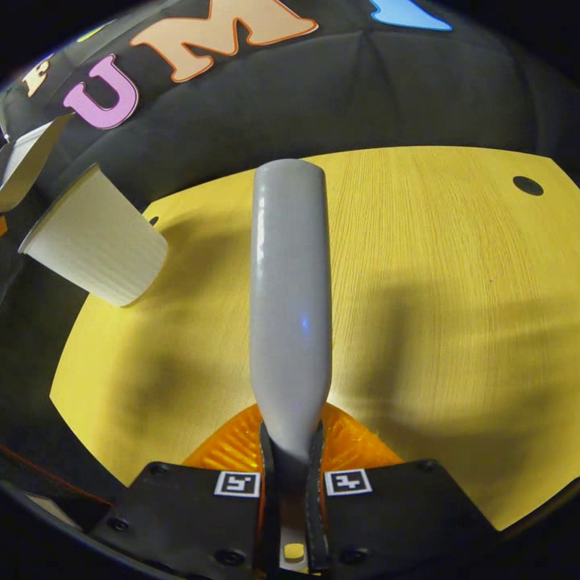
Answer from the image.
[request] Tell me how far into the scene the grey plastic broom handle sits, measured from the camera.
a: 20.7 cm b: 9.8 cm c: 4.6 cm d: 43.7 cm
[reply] b
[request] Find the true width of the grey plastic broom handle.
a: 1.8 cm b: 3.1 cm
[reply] b
